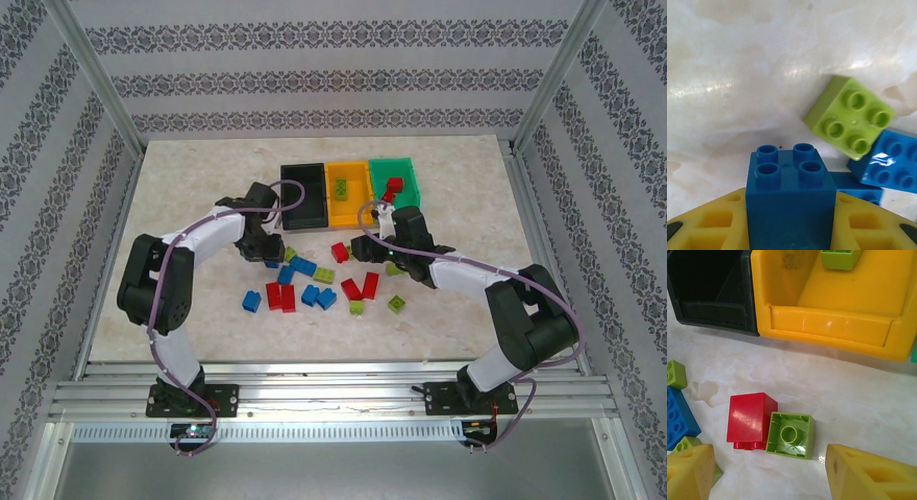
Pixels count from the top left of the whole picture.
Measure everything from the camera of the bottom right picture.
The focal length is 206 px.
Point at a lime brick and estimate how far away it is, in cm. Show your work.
Pixel: (839, 258)
Opposite edges: (822, 260), (857, 260)
Apparent size = 857 − 822 = 35 px
Actual size ≈ 3.5 cm
Depth = focal length × actual size ÷ apparent size = 206 × 3.5 ÷ 35 = 20.6 cm
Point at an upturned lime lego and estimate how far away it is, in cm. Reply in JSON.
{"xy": [790, 435], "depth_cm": 15.9}
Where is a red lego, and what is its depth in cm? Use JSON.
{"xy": [751, 419], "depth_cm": 16.0}
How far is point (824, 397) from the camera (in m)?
0.176
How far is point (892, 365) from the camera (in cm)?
16.5
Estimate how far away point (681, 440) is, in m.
0.194
